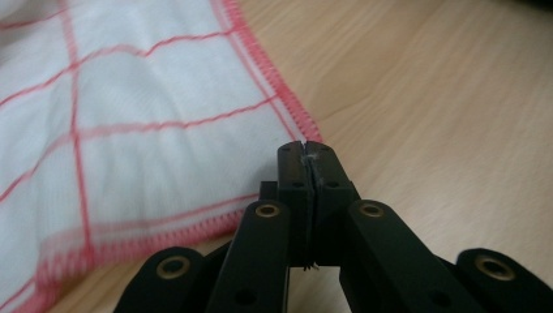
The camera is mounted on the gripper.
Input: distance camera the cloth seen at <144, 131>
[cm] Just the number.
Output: 14.6
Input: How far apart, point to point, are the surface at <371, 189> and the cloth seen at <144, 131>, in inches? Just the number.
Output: 4.9
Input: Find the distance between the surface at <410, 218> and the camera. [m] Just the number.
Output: 0.149
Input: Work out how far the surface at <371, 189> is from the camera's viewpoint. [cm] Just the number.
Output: 15.5
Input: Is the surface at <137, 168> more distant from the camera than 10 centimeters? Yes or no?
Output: Yes
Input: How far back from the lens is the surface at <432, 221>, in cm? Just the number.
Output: 14.8
